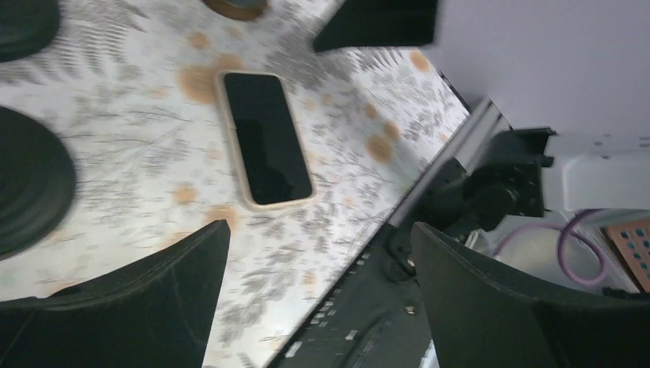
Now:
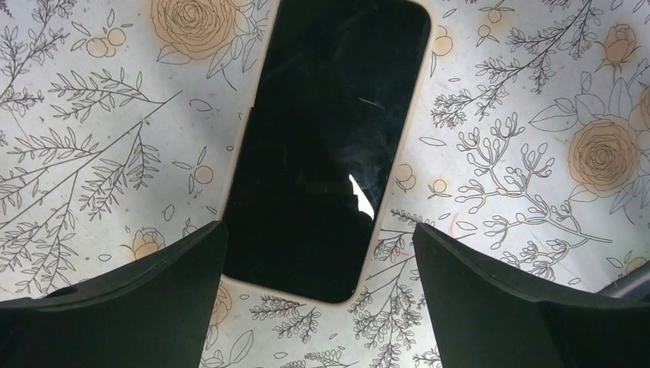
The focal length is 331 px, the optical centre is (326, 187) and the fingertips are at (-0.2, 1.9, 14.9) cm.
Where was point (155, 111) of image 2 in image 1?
[186, 124]
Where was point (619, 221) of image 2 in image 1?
[393, 174]
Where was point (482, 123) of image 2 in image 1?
[331, 135]
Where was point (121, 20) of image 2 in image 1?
[166, 84]
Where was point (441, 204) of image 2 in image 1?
[326, 167]
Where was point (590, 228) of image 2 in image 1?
[385, 177]
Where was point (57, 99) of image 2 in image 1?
[129, 116]
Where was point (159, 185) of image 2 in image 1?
[191, 160]
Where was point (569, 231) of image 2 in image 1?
[378, 178]
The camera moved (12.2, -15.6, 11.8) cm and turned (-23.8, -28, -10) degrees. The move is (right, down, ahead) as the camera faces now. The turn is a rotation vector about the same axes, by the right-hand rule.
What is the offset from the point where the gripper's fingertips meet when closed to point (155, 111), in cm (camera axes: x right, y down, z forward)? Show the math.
Match in image 1: (186, 124)
Lens distortion: small
Without the rotation = (186, 124) rotated by (23.8, 28, 10) degrees = (375, -44)
Parallax in x = 375 - 155 = 220 px
Pixels from centre = 375 - 326 = 49 px
Depth = (focal length * move right - pixels from centre * move ahead) / parallax = (331 * 12.2 - 49 * 11.8) / 220 = (4038.2 - 578.2) / 220 = 3460 / 220 = 15.7 cm
Right of the camera = (x - centre x) * depth / focal length = (155 - 326) * 15.7 / 331 = -8.1 cm
Down from the camera = (y - centre y) * depth / focal length = (111 - 187) * 15.7 / 331 = -3.6 cm
From the fingertips = (right, down, depth) - fingertips = (-8.1, -3.6, 15.7) - (-0.2, 1.9, 14.9) = (-7.9, -5.5, 0.8) cm
Is that point where the fingertips would close? no
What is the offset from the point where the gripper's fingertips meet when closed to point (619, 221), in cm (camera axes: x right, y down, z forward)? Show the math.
Match in image 1: (393, 174)
Lens distortion: small
Without the rotation = (393, 174) rotated by (23.8, 28, 10) degrees = (641, 32)
Parallax in y = 32 - 221 = -189 px
Pixels from centre = 32 - 187 = -155 px
Depth = (focal length * move down - pixels from centre * move ahead) / parallax = (331 * (-15.6) - (-155) * 11.8) / (-189) = (-5163.6 - (-1829)) / (-189) = -3334.6 / (-189) = 17.6 cm
Right of the camera: about 15.8 cm
Down from the camera: about 1.9 cm
From the fingertips = (right, down, depth) - fingertips = (15.8, 1.9, 17.6) - (-0.2, 1.9, 14.9) = (16.0, 0.0, 2.7) cm
Is that point where the fingertips would close? no
